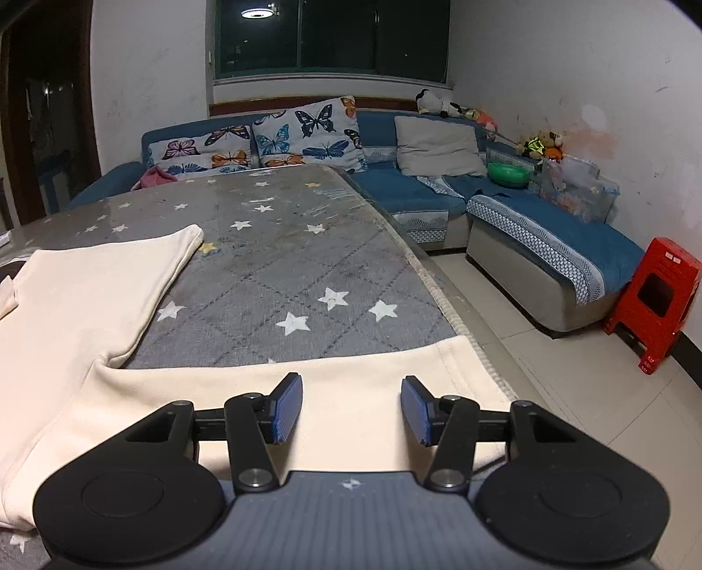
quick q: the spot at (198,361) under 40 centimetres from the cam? Yes
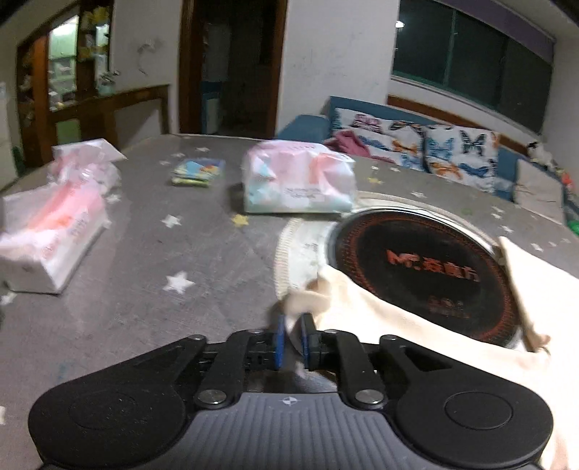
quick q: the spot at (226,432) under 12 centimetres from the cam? Yes
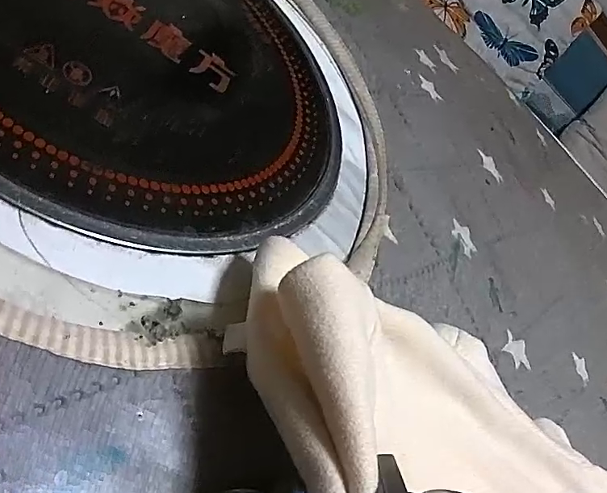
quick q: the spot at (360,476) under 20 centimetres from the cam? Yes
